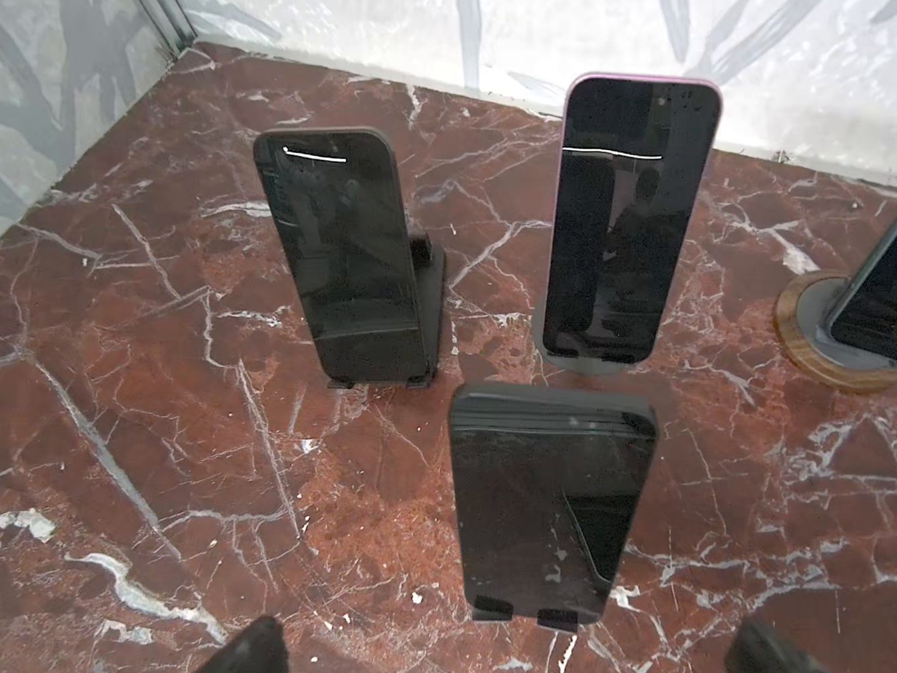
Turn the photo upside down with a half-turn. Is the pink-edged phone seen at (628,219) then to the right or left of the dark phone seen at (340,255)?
left
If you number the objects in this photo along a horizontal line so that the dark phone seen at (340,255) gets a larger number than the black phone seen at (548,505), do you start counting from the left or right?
right
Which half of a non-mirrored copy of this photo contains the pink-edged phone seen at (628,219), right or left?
right
